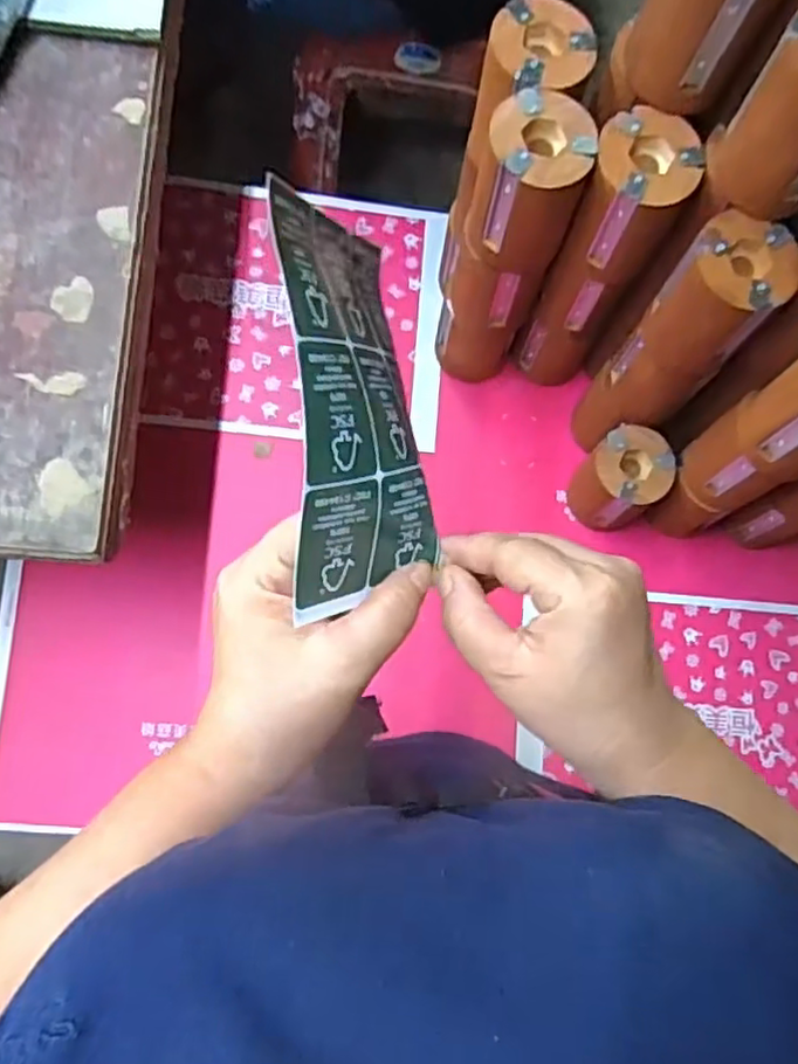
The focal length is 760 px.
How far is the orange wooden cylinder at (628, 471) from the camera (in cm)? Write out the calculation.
Opposite edges: (579, 522), (663, 438)
Physical span ≈ 12.1 cm
Span in the image = √((663 − 579)² + (522 − 438)²) = 119 px
Distance = focal length × physical span / span in the image = 760 × 12.1 / 119 = 77.3 cm
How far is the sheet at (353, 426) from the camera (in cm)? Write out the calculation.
Opposite edges: (276, 176), (305, 624)
Physical span ≈ 15.5 cm
Span in the image = √((305 − 276)² + (624 − 176)²) = 449 px
Distance = focal length × physical span / span in the image = 760 × 15.5 / 449 = 26.2 cm
